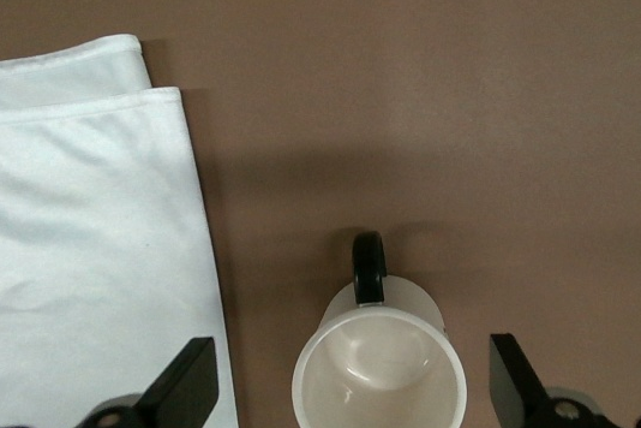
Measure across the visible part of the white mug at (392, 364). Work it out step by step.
Actual size ≈ 9.3 cm
Edge pixels: (317, 329), (466, 400)
Apparent size = sqrt((466 - 317)^2 + (400 - 329)^2) = 165 px
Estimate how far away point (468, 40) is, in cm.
32.1
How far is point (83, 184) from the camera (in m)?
0.33
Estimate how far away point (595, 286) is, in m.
0.33
